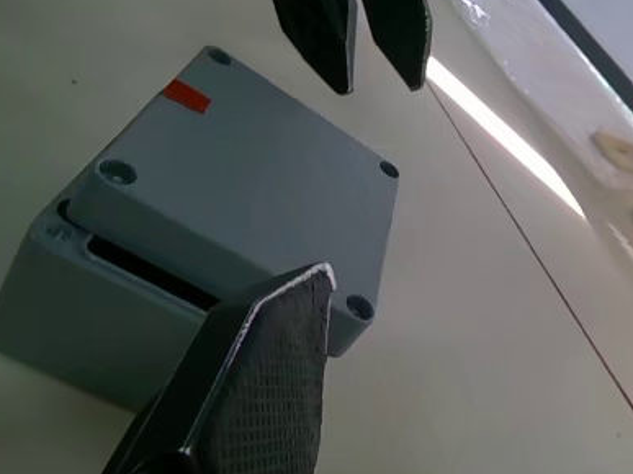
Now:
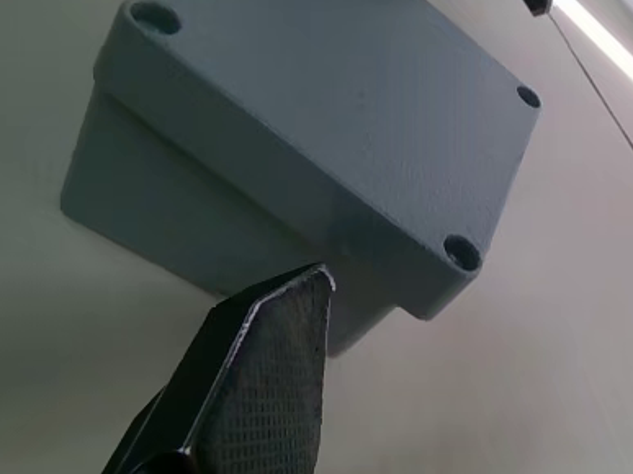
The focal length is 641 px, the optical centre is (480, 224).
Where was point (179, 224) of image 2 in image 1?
[94, 348]
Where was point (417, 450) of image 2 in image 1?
out of view
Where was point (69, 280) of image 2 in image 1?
out of view
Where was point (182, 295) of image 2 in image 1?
[96, 405]
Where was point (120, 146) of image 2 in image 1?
[43, 290]
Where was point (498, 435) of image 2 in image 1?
out of view
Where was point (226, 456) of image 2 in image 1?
on the gripper
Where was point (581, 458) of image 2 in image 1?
out of view
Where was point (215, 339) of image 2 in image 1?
on the gripper
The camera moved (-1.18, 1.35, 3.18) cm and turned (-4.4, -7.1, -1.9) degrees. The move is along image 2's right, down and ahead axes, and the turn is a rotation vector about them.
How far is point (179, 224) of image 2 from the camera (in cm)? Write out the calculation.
In image 1: (94, 348)
Lens distortion: small
With the camera's turn undone = (94, 348) rotated by (4.4, 7.1, 1.9) degrees = (196, 281)
Parallax in y = 281 − 224 = 57 px
Pixels from centre = 281 − 224 = 57 px
Depth = (focal length × move down − pixels from centre × move ahead) / parallax = (641 × 1.35 − 57 × 3.18) / 57 = (865.35 − 181.26) / 57 = 684.09 / 57 = 12.0 cm
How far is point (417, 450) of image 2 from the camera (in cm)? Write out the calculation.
In image 1: out of view, so can't triangulate
Depth ≈ 14.2 cm
